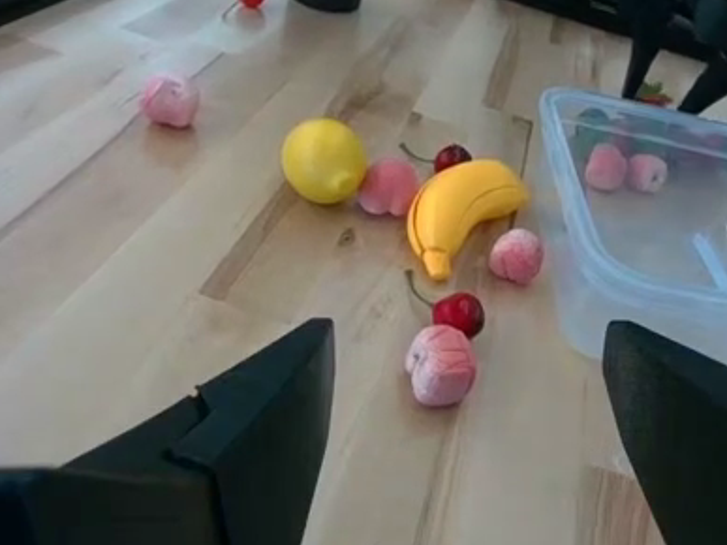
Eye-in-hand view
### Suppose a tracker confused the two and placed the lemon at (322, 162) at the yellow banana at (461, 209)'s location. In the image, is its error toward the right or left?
right

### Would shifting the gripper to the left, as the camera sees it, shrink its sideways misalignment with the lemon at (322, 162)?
yes

